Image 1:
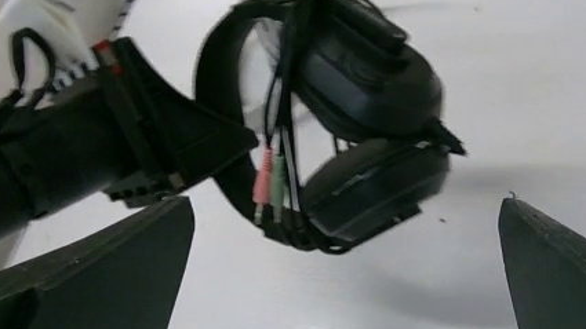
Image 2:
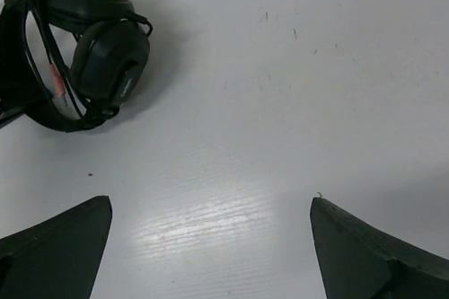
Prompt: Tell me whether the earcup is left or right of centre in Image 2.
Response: left

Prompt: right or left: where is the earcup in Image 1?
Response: right

